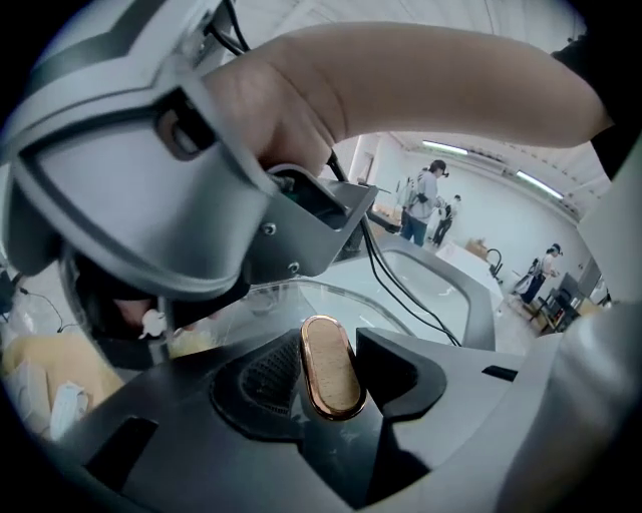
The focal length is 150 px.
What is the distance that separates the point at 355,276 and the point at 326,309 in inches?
5.46

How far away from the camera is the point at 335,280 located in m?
0.30

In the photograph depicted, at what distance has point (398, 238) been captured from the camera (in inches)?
25.95

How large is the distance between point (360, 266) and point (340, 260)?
0.172ft

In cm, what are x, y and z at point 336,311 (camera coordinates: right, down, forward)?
(1.6, 8.0, 21.1)

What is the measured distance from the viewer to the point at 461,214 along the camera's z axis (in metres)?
3.37

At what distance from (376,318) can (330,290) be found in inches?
3.25

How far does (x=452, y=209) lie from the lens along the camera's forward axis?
3.53 m

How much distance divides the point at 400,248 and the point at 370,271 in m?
0.26

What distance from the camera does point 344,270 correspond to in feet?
1.10

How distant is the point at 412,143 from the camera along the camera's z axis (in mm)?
3742

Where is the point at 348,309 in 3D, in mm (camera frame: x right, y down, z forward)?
(34, 79, 216)

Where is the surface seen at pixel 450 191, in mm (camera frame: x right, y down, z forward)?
(3632, -1854, 3464)

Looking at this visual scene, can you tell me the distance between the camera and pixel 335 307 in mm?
216

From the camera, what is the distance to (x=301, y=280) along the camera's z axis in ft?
0.81

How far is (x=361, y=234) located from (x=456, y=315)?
1.017ft

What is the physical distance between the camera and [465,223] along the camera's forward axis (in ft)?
10.89
